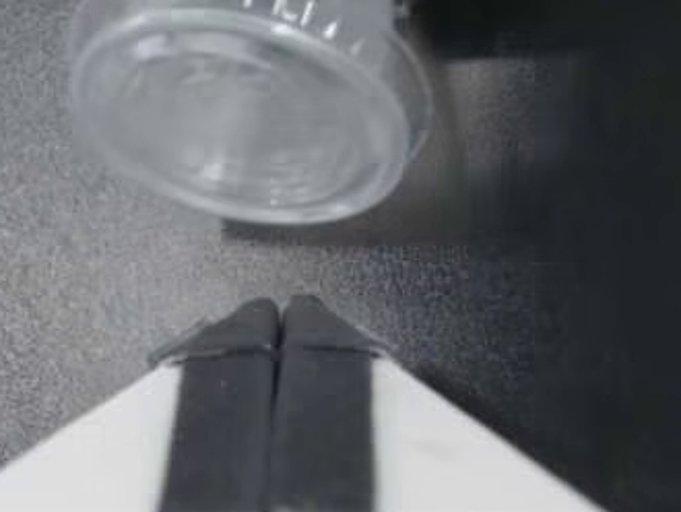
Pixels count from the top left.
Work out how far the cup at (252,62) is from the spot at pixel (677,15).
7.4 centimeters.
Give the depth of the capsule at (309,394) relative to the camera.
Not in this picture.
